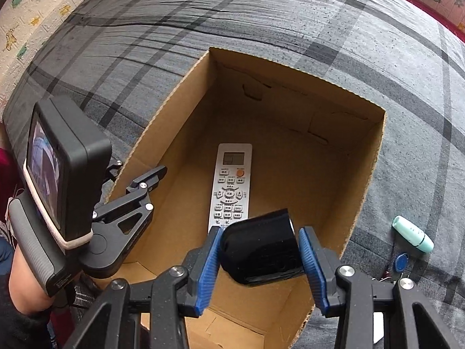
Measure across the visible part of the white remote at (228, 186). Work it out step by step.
Physical span: about 4.6 cm
Opposite edges: (213, 185), (249, 188)
Span in pixels = sqrt((249 - 213)^2 + (188 - 185)^2) = 36 px
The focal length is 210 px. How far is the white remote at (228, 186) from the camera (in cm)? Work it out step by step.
Distance = focal length * physical span / span in pixels = 210 * 4.6 / 36 = 26.8 cm
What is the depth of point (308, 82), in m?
0.20
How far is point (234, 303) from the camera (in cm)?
23.5
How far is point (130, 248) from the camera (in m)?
0.14
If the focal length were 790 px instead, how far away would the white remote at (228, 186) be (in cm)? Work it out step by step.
Distance = focal length * physical span / span in pixels = 790 * 4.6 / 36 = 100.9 cm
